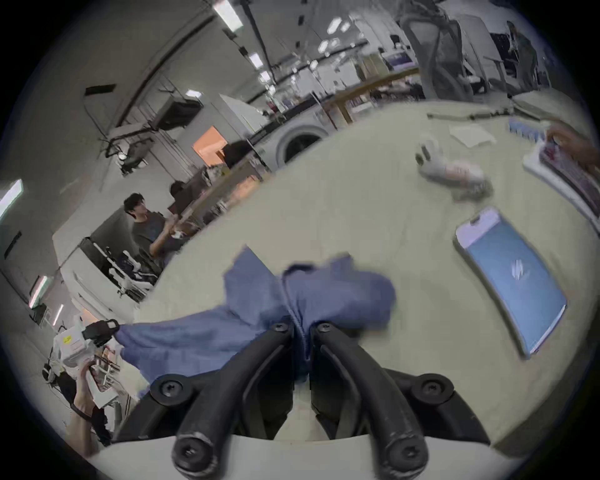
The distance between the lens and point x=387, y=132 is 0.452 meters.
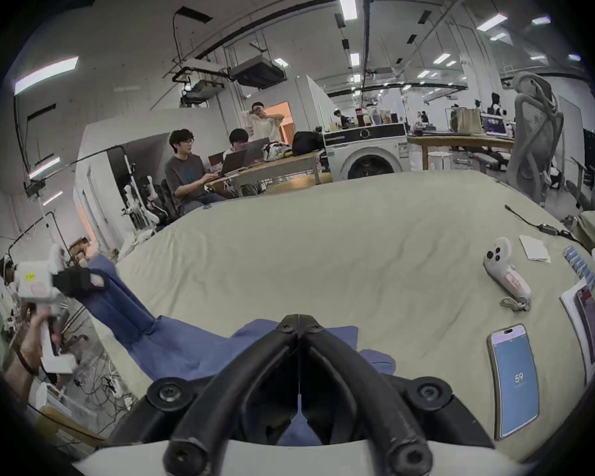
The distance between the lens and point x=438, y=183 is 0.628 meters.
